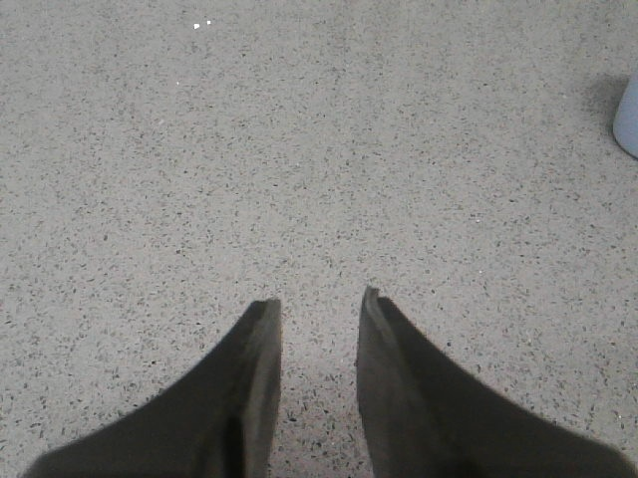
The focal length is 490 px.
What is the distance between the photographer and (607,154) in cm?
36.5

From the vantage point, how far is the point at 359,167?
35.2 cm

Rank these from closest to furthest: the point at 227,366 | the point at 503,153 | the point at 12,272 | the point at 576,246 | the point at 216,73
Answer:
1. the point at 227,366
2. the point at 12,272
3. the point at 576,246
4. the point at 503,153
5. the point at 216,73

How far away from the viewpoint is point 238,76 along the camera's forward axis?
40.4 centimetres

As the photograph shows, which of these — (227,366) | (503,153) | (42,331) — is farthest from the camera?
(503,153)

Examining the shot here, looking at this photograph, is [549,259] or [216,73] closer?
[549,259]

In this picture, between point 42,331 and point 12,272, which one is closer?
point 42,331

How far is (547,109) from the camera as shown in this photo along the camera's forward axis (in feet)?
1.281

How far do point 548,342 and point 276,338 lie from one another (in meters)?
0.226

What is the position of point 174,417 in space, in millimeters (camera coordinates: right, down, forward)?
(-20, 28, 69)

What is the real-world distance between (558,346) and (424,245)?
95 millimetres

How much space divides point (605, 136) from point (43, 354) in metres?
0.408

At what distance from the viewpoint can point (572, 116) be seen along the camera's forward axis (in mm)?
387

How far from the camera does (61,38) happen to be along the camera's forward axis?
425mm

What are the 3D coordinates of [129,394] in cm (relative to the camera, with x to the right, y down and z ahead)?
(-10.1, 9.4, 26.1)

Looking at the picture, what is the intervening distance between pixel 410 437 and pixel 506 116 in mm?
354

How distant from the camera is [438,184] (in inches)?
13.60

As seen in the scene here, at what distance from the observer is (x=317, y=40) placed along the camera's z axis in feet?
1.419

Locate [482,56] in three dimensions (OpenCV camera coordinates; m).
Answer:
(0.141, -0.139, 0.426)

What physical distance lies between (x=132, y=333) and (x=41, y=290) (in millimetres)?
64

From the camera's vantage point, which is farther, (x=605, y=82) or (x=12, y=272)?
(x=605, y=82)

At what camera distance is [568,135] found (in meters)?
0.375

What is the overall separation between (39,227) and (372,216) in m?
0.217
